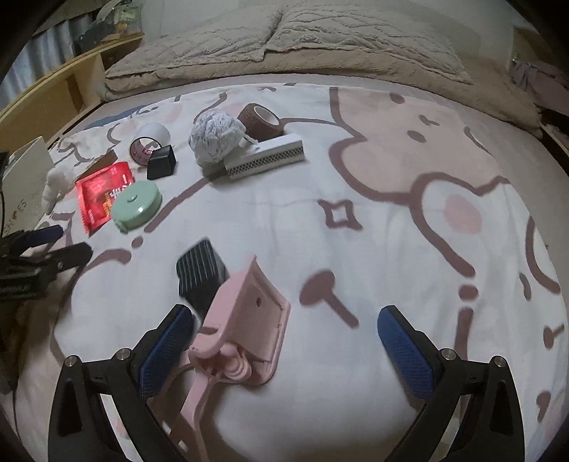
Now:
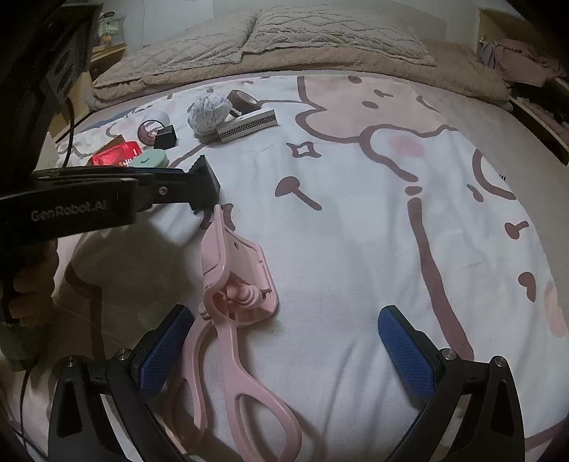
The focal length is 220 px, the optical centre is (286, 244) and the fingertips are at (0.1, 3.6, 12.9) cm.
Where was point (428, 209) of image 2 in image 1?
[477, 322]
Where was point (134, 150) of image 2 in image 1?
[124, 176]
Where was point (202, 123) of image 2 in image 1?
[204, 154]
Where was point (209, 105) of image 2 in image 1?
[213, 130]
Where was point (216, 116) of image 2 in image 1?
[223, 146]
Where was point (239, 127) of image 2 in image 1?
[253, 161]
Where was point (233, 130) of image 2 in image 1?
[245, 166]
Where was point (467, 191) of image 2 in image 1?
[519, 286]
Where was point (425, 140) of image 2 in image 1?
[482, 203]
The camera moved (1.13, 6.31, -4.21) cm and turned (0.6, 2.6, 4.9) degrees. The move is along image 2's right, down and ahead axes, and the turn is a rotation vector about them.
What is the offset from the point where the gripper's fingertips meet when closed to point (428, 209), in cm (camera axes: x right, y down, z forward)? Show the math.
Match in image 1: (477, 322)
Lens distortion: too large to triangulate
Estimated depth ≈ 13.3 cm
Right of the camera ≈ 10.2 cm
Down from the camera ≈ -2.5 cm
From the fingertips = (right, down, depth) − fingertips = (10.2, -2.5, 13.3) − (0.1, 3.6, 12.9) = (10.1, -6.1, 0.4) cm
Is that point where the fingertips would close? no
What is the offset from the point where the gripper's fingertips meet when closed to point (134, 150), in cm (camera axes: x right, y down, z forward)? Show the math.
Match in image 1: (124, 176)
Lens distortion: too large to triangulate
Estimated depth ≈ 20.3 cm
Right of the camera ≈ -18.6 cm
Down from the camera ≈ -11.6 cm
From the fingertips = (right, down, depth) − fingertips = (-18.6, -11.6, 20.3) − (0.1, 3.6, 12.9) = (-18.7, -15.2, 7.4) cm
Is that point where the fingertips would close? no
